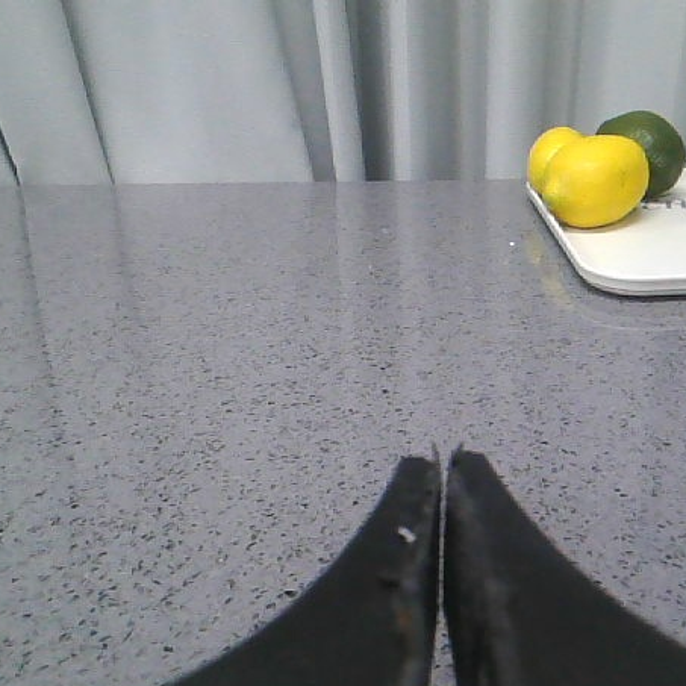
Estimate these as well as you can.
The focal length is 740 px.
**Which side should I shove the white tray at (670, 249) from, left or right, so it slides out of the frame across the closer side edge?
(A) left (B) right**
(A) left

**Rotate the picture 90 degrees clockwise: which edge, bottom or top, is the whole lemon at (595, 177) now closer to?
(A) bottom (B) top**
(A) bottom

**If you covered the right half of this photo with your hand, would most of the whole lemon still be visible?
(A) no (B) yes**
(A) no

